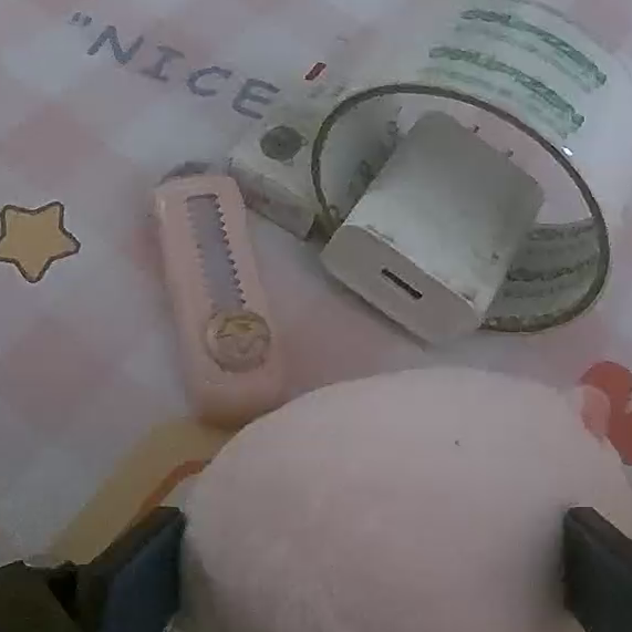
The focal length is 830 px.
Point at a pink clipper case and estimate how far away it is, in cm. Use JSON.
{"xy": [220, 299], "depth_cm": 20.7}
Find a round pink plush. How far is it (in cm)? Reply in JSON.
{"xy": [397, 475], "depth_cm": 11.2}
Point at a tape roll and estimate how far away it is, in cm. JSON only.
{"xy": [508, 112], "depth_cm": 17.1}
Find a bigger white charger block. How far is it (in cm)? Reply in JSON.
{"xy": [431, 231], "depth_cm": 21.1}
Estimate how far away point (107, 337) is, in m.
0.209
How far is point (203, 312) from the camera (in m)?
0.205
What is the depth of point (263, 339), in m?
0.205
